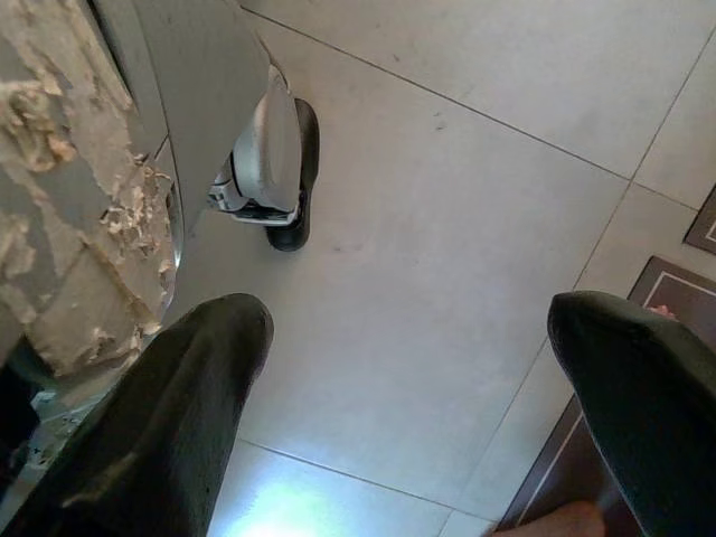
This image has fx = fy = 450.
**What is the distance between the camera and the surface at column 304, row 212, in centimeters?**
56.0 centimeters

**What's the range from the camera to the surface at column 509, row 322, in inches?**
25.9 inches

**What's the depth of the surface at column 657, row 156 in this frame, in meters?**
0.603 meters

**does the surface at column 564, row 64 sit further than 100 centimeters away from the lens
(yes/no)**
No

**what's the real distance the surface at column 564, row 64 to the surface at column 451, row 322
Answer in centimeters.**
37.2 centimeters

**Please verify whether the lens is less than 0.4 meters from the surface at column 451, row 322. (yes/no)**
No

